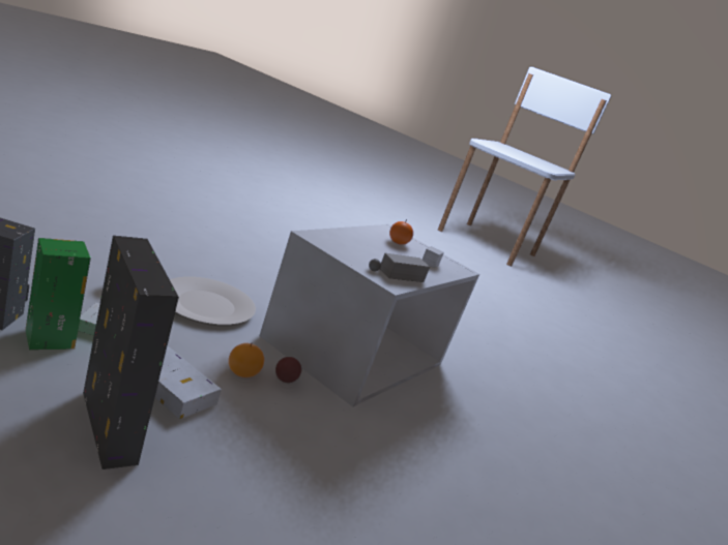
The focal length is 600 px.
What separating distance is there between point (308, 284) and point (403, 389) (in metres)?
0.349

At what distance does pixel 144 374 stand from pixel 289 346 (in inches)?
20.92

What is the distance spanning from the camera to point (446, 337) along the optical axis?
1.590m

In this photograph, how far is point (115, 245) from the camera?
0.954m

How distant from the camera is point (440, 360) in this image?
5.276ft

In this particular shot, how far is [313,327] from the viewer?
1.352m

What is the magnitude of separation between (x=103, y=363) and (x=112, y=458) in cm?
14.9

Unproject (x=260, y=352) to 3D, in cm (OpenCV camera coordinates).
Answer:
(-21.7, 16.8, 127.2)

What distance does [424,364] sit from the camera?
5.143 feet

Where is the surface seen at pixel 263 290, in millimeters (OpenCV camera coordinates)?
(-280, 50, 1696)

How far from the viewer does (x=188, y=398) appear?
1.099 m

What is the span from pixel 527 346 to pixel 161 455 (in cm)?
128.1

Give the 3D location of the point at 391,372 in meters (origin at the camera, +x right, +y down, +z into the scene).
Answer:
(0.069, 0.246, 1.473)

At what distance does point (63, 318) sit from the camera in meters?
1.145

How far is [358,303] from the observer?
1.269 m

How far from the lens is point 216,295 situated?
5.151 feet

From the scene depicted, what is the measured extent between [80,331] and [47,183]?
33.64 inches
